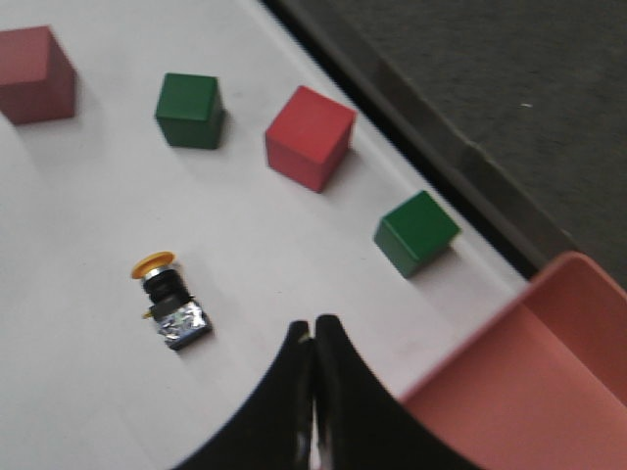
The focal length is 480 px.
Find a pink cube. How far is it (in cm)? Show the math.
Location: (37, 75)
Endpoints: (37, 26), (37, 120)
Apparent size = 120 - 26 = 94 px
Actual size ≈ 8.6 cm
Distance from the camera = focal length × actual size / apparent size = 480 × 8.6 / 94 = 43.9 cm
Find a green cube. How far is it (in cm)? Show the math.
Location: (416, 230)
Endpoints: (386, 255), (442, 210)
Apparent size = √((442 - 386)² + (255 - 210)²) = 72 px
Actual size ≈ 6.4 cm
Distance from the camera = focal length × actual size / apparent size = 480 × 6.4 / 72 = 42.7 cm
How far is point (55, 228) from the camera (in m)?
0.437
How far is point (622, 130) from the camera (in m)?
0.384
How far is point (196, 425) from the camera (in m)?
0.384
